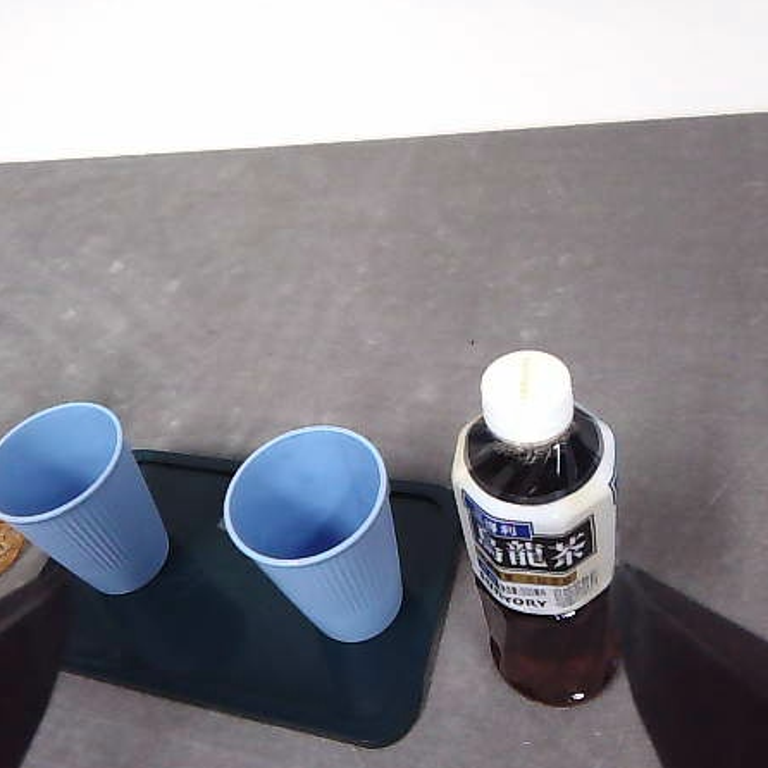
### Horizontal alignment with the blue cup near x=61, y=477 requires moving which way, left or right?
left

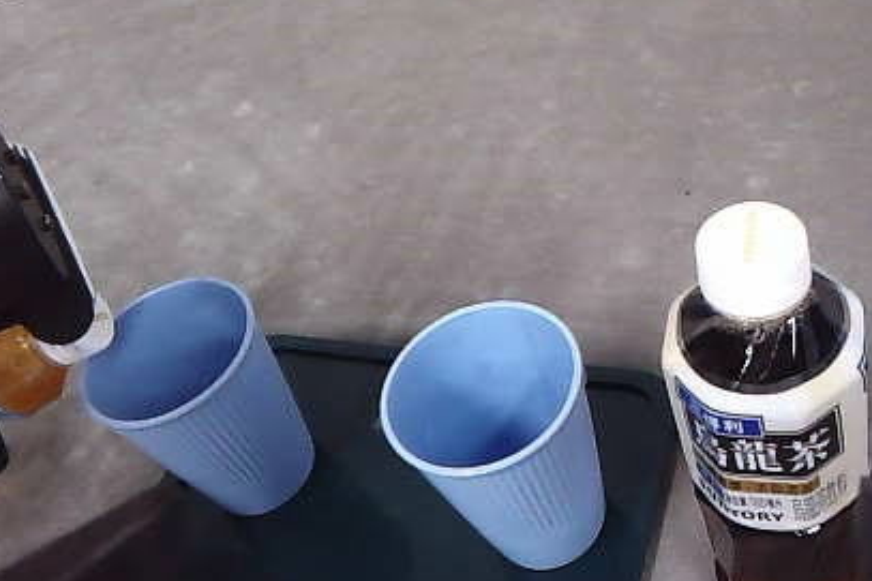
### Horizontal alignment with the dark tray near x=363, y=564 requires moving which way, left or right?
left

